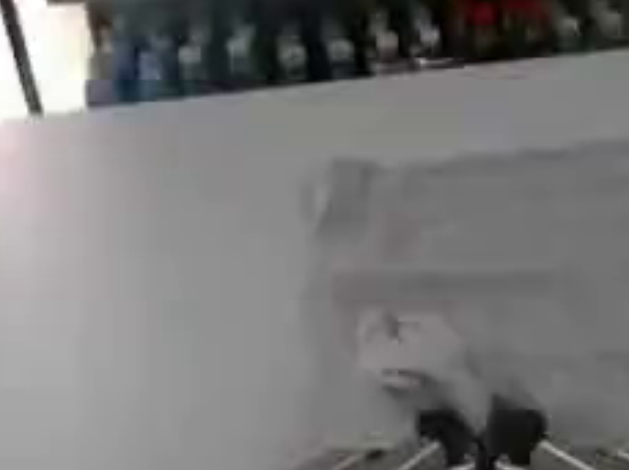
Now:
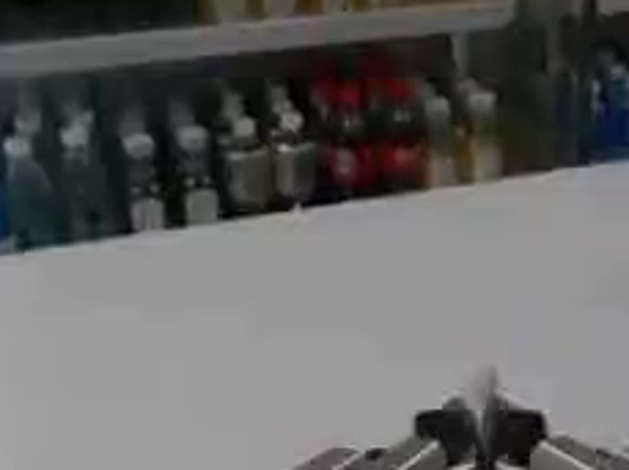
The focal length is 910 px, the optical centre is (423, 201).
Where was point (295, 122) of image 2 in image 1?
[433, 37]
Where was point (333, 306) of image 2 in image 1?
[417, 136]
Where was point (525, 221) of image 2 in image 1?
[589, 84]
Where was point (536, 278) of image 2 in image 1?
[586, 123]
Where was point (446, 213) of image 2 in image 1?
[523, 77]
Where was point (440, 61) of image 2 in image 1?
out of view
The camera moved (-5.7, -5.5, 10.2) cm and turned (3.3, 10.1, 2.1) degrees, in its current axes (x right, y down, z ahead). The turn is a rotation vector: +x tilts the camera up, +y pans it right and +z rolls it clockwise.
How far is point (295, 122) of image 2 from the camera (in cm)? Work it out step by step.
Match in image 1: (433, 37)
Lens distortion: small
With the camera's turn undone = (433, 37) rotated by (-3.3, -10.1, -2.1) degrees = (267, 92)
Shift in y = 92 − 122 = -30 px
Pixels from centre = 92 − 201 = -109 px
Depth = (focal length × move down − pixels from centre × move ahead) / shift = (910 × (-5.5) − (-109) × 10.2) / (-30) = (-5005 − (-1111.8)) / (-30) = -3893.2 / (-30) = 129.8 cm
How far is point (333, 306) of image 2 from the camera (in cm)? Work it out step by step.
Match in image 1: (417, 136)
Lens distortion: small
With the camera's turn undone = (417, 136) rotated by (-3.3, -10.1, -2.1) degrees = (253, 191)
Shift in y = 191 − 306 = -115 px
Pixels from centre = 191 − 201 = -10 px
Depth = (focal length × move down − pixels from centre × move ahead) / shift = (910 × (-5.5) − (-10) × 10.2) / (-115) = (-5005 − (-102)) / (-115) = -4903 / (-115) = 42.6 cm
